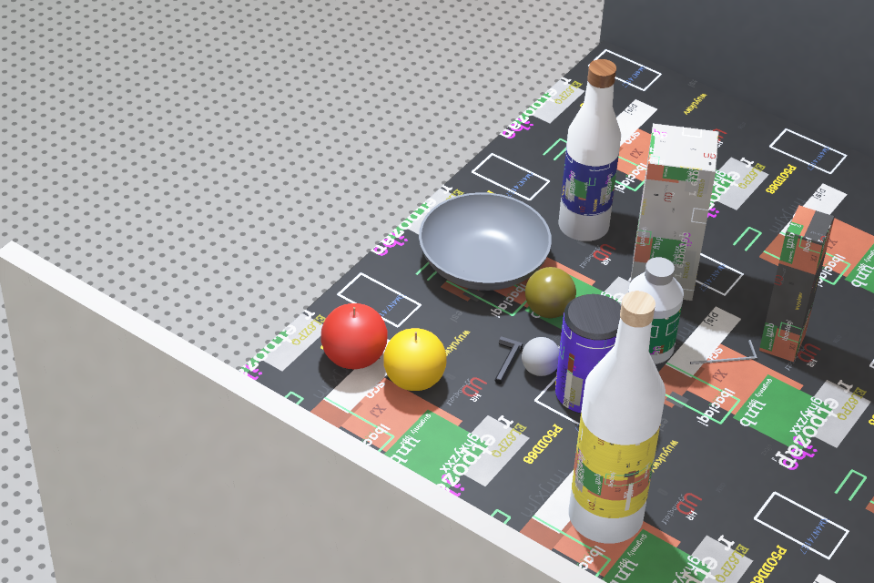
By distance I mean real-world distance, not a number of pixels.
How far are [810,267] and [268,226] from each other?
5.303 ft

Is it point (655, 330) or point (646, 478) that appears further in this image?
point (655, 330)

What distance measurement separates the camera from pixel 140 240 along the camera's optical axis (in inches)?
131.14

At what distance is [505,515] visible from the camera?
1.848 metres

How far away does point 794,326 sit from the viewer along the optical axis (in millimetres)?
1978

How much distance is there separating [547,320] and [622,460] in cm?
33.9

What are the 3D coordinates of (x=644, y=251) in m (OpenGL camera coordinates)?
(0.230, 0.044, -2.035)

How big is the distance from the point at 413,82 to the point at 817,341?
177.9 cm

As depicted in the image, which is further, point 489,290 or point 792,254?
point 489,290

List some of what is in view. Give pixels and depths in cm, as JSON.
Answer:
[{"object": "bowl", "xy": [484, 240], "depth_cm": 213.0}, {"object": "ball", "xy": [550, 291], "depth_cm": 200.9}]

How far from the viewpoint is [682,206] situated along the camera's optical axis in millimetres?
1981

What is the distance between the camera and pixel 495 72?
146.41 inches

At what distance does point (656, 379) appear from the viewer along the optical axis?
1.701 metres

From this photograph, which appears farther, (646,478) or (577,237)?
(577,237)

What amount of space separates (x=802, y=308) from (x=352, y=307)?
0.480m

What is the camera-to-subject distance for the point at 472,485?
1.873 metres

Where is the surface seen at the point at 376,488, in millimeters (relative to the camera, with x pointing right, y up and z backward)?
(-46, -151, -1402)

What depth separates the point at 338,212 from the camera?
3401 mm
